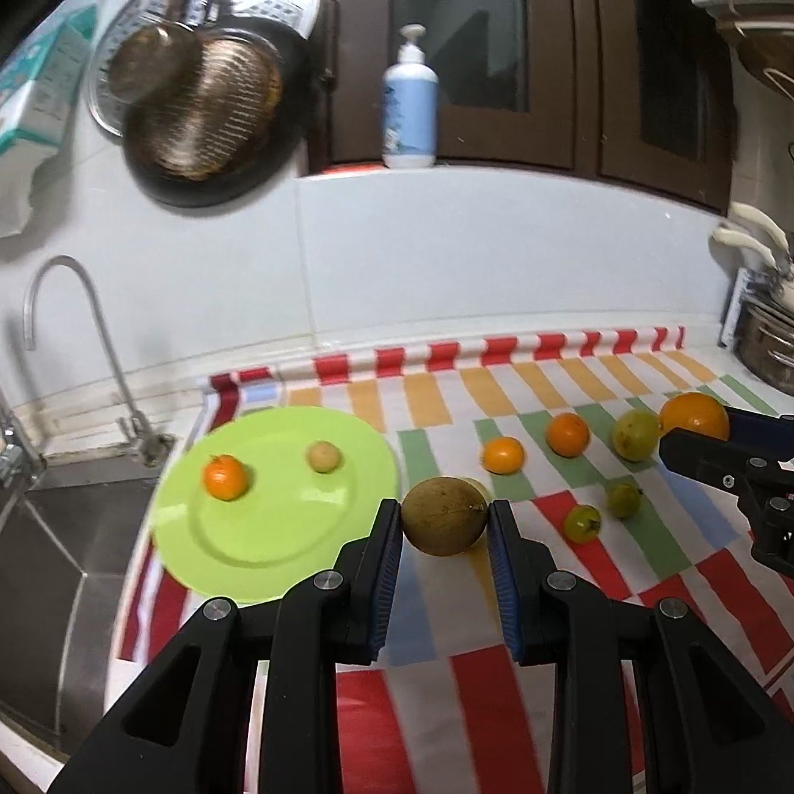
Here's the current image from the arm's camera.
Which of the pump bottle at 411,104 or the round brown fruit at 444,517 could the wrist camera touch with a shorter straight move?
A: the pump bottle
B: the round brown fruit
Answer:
B
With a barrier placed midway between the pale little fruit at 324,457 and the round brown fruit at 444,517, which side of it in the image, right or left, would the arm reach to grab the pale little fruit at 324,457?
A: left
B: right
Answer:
A
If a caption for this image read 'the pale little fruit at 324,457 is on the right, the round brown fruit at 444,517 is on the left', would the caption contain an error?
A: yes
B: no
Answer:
A
